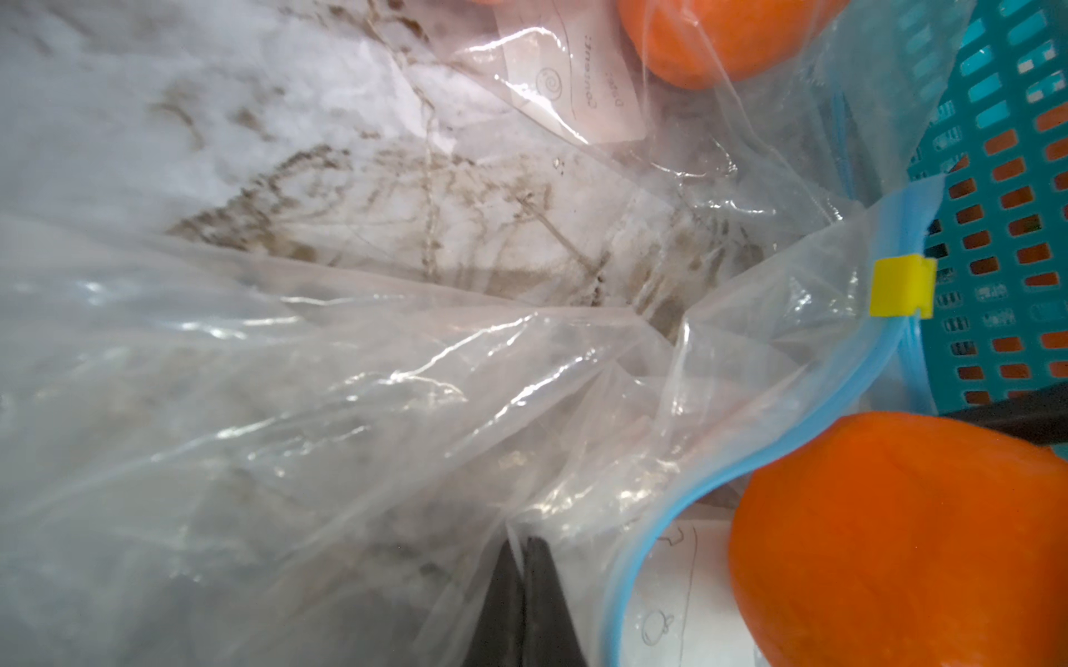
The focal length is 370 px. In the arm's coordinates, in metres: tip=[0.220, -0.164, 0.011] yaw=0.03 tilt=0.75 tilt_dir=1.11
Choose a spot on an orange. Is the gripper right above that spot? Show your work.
Orange: at (899, 536)
Going straight down, the gripper lands at: (525, 557)
Offset right in the image ≈ 0.070 m
Offset up in the image ≈ 0.009 m
Image right, in the arm's axes = (cos(yaw), sin(yaw)) = (cos(0.03), sin(0.03)) = (1.000, 0.030)
Image up, in the arm's axes = (-sin(yaw), cos(yaw)) = (-0.030, 1.000)
Move = offset right × image right + offset up × image up = 0.070 × (1.000, 0.030) + 0.009 × (-0.030, 1.000) = (0.070, 0.011) m
Goal = tip + move = (0.220, -0.164) + (0.070, 0.011) = (0.290, -0.153) m
Length of the move = √(0.070² + 0.011²) = 0.071 m
Lined up (within 0.02 m)? 0.071 ≥ 0.02, so no
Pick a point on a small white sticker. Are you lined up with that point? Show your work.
Small white sticker: at (569, 77)
Going straight down, the gripper lands at: (525, 557)
Offset right in the image ≈ 0.016 m
Offset up in the image ≈ 0.139 m
Image right, in the arm's axes = (cos(yaw), sin(yaw)) = (cos(0.03), sin(0.03)) = (1.000, 0.030)
Image up, in the arm's axes = (-sin(yaw), cos(yaw)) = (-0.030, 1.000)
Move = offset right × image right + offset up × image up = 0.016 × (1.000, 0.030) + 0.139 × (-0.030, 1.000) = (0.012, 0.139) m
Goal = tip + move = (0.220, -0.164) + (0.012, 0.139) = (0.232, -0.025) m
Length of the move = √(0.012² + 0.139²) = 0.140 m
Lined up (within 0.02 m)? 0.140 ≥ 0.02, so no
